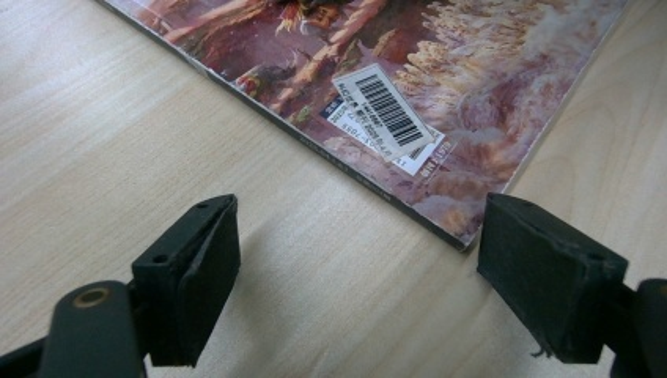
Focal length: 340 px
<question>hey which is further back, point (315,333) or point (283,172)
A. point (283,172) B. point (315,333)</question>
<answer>A</answer>
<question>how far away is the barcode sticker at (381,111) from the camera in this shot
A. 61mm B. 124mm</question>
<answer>B</answer>
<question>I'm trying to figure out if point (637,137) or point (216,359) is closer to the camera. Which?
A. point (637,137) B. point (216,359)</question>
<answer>B</answer>
